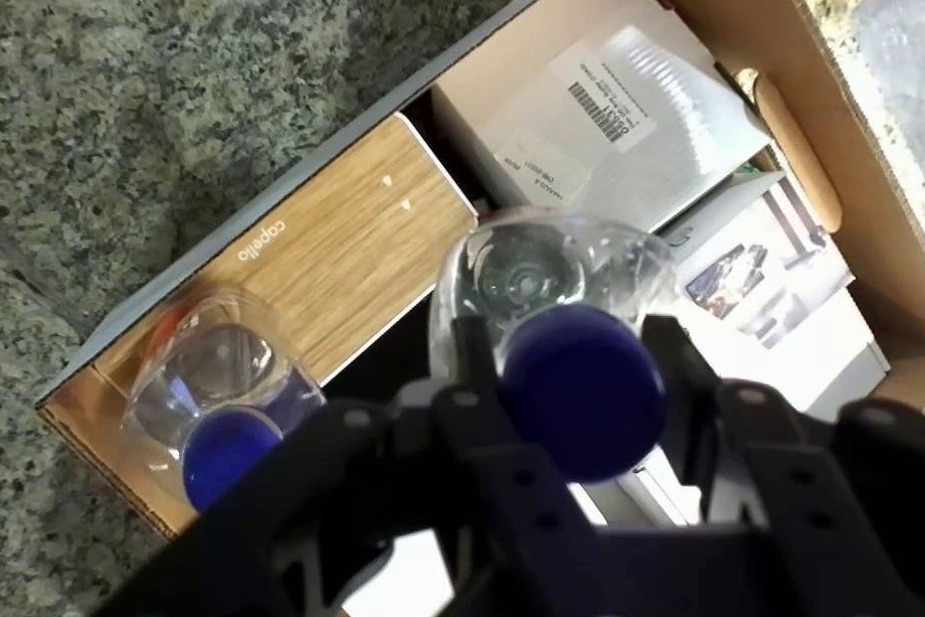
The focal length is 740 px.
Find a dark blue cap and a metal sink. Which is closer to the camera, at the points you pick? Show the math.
Dark blue cap: pixel (583, 399), depth ≈ 14.2 cm
Metal sink: pixel (905, 44), depth ≈ 92.9 cm
Comparison: 14.2 < 92.9
Closer: dark blue cap
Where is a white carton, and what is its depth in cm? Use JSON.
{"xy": [734, 276], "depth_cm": 40.9}
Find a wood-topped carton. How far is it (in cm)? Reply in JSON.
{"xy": [357, 242], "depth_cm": 40.0}
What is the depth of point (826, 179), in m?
0.433
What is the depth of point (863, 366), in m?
0.451
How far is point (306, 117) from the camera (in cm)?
54.6
